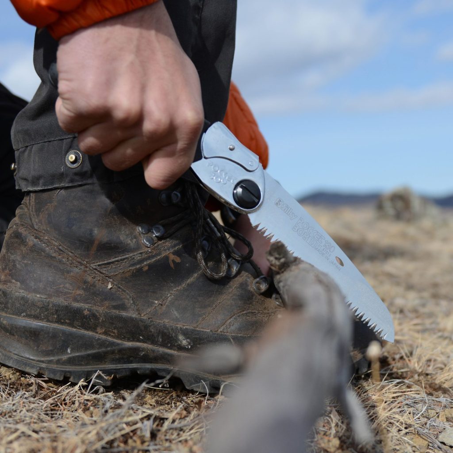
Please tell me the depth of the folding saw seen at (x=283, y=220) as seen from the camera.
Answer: 520 millimeters, roughly.
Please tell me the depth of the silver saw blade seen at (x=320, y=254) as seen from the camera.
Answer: 523 millimeters, roughly.
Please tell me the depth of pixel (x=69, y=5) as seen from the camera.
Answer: 423 millimeters, roughly.
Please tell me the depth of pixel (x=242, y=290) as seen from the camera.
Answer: 540 millimeters, roughly.
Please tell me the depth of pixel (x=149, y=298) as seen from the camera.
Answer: 525 millimeters, roughly.
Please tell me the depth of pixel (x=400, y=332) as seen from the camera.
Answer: 725 millimeters, roughly.
